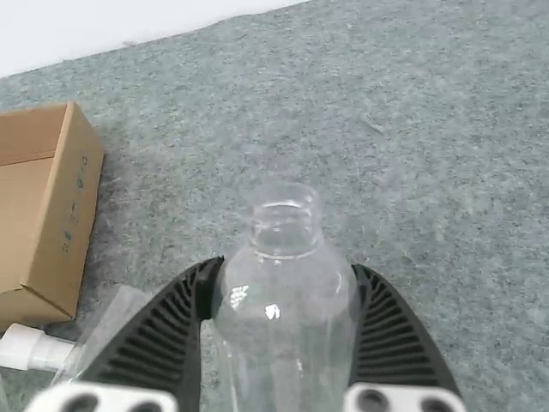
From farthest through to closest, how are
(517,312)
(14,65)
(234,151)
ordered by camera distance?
(14,65) > (234,151) > (517,312)

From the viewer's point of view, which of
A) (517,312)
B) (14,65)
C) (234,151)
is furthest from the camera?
(14,65)

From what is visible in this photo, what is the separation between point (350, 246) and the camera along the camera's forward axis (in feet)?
0.87

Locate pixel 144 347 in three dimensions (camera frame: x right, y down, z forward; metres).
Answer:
(-0.032, 0.032, 0.089)

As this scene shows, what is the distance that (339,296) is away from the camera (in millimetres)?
114

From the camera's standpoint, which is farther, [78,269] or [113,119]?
[113,119]

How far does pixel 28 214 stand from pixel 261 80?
247 millimetres

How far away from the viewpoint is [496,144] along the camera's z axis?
1.022 feet

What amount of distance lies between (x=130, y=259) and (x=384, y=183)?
197 mm

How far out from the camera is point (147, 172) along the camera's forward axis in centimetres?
33.5

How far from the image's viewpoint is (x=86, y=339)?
9.60 inches

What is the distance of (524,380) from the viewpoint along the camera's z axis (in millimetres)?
205

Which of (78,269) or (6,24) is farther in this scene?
(6,24)

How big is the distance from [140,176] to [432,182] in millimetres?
239

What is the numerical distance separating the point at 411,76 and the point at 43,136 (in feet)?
1.11

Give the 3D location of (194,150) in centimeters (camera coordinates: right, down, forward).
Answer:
(-7.9, -5.0, 34.6)

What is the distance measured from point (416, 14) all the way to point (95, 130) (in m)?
0.38

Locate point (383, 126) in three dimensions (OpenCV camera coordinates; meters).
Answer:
(0.088, -0.070, 0.339)

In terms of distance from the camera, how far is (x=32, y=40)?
0.40 m

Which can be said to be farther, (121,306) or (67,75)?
(67,75)

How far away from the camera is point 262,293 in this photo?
115mm

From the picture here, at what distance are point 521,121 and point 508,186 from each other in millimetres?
77

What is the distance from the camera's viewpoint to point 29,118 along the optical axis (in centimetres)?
31.3
